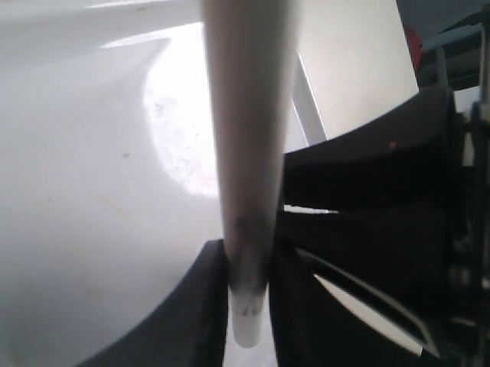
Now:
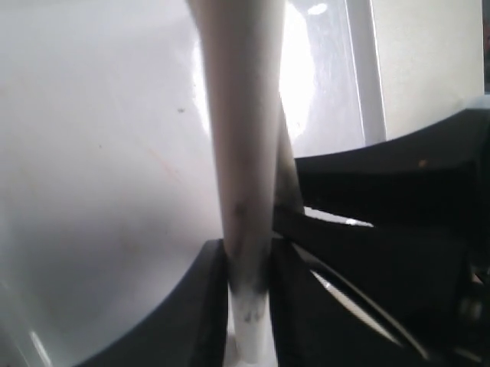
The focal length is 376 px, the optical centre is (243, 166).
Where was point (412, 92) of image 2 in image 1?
[349, 110]
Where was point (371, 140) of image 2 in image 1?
hidden
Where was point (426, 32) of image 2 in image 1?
[351, 55]
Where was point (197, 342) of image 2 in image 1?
on the gripper
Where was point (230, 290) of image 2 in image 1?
on the gripper
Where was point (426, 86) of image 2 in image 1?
[361, 102]
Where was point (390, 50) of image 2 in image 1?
[320, 78]
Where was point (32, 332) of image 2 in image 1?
out of view
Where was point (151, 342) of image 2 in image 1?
on the gripper
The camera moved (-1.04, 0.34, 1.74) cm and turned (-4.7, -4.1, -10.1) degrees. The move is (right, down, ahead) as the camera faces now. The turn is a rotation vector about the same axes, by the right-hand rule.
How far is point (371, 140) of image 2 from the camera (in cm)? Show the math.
Same point in image 1: hidden, so can't triangulate
Estimated depth ≈ 27.5 cm
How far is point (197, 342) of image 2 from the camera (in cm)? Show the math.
Same point in image 1: it moves with the camera, so can't triangulate
Estimated depth ≈ 6.5 cm
